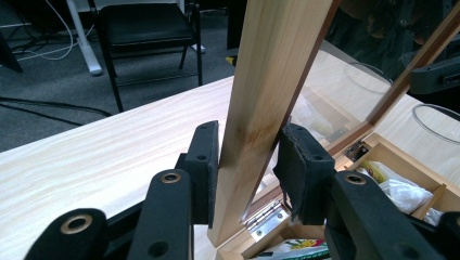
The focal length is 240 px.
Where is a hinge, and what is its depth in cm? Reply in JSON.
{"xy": [272, 215], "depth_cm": 19.0}
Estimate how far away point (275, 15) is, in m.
0.06
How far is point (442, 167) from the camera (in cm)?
34.8
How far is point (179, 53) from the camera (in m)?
1.73
